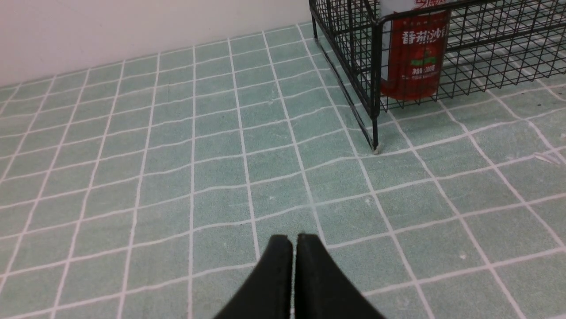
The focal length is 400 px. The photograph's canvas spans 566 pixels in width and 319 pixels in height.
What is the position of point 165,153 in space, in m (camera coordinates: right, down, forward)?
(-0.114, -0.011, 0.384)

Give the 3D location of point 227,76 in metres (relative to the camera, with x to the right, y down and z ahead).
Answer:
(-0.068, -0.105, 0.478)

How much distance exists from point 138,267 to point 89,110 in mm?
254

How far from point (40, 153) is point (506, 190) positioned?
43.2cm

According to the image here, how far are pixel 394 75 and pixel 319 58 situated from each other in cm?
17.6

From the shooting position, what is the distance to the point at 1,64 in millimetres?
530

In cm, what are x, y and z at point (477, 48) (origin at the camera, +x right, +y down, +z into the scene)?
(21.3, -12.8, 44.4)

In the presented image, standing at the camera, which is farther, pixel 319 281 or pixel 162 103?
pixel 162 103

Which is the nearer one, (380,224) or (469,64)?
(380,224)

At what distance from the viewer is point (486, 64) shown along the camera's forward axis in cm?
41.8

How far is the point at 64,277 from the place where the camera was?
11.48 inches

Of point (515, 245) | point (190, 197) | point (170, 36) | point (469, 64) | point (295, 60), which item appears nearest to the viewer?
point (515, 245)

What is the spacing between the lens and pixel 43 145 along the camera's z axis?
1.393 feet

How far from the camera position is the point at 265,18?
1.793 ft

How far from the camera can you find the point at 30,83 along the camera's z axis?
54.2 cm

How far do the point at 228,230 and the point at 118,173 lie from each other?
139 mm

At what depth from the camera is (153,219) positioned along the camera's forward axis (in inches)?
12.67

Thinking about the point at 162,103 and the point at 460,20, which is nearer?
the point at 162,103

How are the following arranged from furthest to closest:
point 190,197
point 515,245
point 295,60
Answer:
point 295,60 → point 190,197 → point 515,245

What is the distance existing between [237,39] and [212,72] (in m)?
0.087

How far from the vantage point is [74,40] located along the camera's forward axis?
52.6 cm

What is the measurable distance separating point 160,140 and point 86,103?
143mm

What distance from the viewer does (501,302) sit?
233 millimetres
